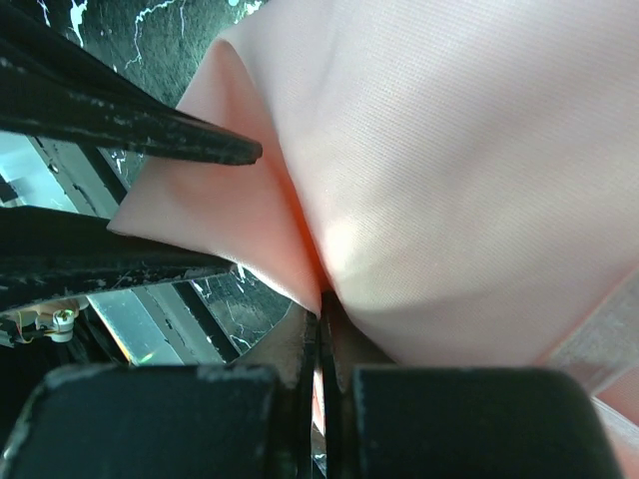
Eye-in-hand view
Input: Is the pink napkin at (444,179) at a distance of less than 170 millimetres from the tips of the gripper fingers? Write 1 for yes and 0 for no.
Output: 1
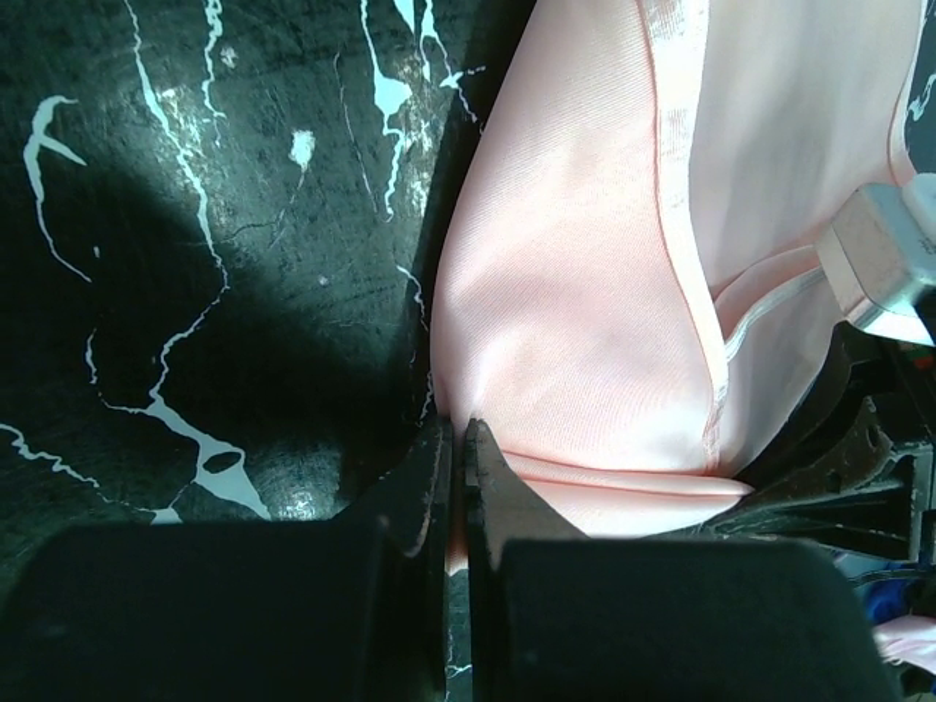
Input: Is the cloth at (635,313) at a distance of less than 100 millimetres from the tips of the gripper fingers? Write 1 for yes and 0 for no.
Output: 1
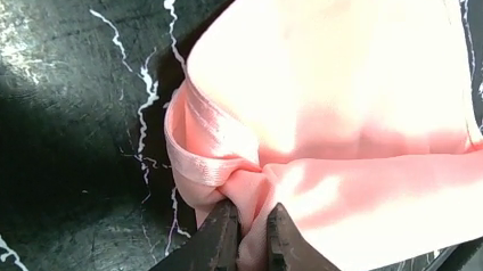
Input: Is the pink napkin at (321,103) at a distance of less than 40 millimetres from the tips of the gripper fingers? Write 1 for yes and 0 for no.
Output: 0
